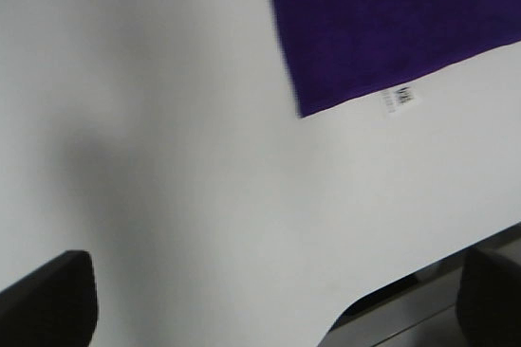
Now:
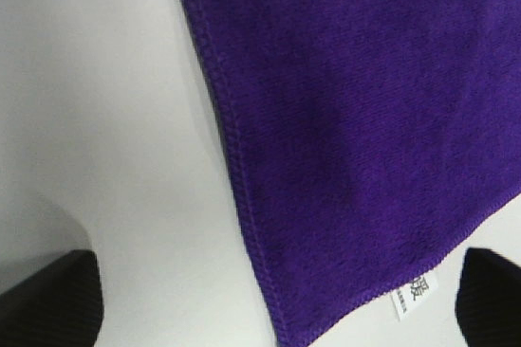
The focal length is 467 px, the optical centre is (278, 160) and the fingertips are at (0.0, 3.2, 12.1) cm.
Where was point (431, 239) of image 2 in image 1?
[410, 61]
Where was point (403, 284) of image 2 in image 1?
[389, 87]
